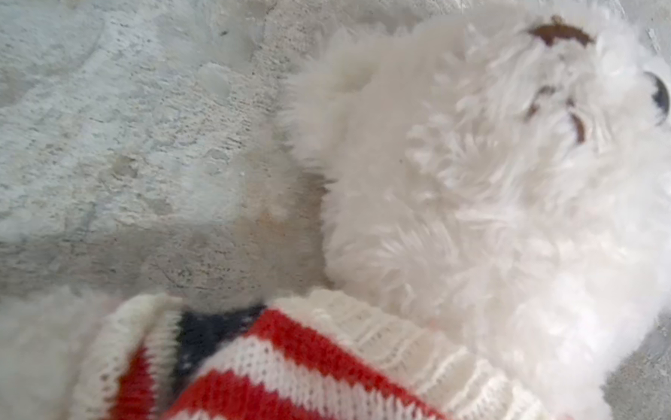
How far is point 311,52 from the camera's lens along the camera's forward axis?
200 millimetres

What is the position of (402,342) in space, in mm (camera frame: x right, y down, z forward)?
(14, 26, 103)

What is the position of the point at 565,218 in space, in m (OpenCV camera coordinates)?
(0.053, 0.002, 0.110)

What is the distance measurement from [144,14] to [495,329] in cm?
14.0

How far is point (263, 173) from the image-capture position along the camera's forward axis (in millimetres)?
180

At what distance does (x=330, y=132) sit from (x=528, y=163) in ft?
0.263

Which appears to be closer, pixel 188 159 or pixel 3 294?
pixel 3 294

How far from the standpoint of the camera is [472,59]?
130 millimetres

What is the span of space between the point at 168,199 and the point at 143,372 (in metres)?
0.063

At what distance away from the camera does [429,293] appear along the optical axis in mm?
114

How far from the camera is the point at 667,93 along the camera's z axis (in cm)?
12.2

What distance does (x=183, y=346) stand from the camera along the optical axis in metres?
0.114

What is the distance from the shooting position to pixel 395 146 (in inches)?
5.29

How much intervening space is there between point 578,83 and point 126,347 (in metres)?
0.117

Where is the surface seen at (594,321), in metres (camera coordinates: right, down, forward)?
(0.060, 0.024, 0.107)

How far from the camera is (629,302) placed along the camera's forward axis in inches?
4.30

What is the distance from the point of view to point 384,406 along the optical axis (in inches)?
3.72

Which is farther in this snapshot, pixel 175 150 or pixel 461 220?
pixel 175 150

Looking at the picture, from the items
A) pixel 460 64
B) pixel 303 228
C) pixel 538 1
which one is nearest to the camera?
pixel 460 64

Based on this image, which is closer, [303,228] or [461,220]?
[461,220]

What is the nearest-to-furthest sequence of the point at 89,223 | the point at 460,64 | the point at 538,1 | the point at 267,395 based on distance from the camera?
the point at 267,395 → the point at 460,64 → the point at 89,223 → the point at 538,1

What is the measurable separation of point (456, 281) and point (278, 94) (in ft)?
0.339

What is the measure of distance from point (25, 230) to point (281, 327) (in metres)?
0.081
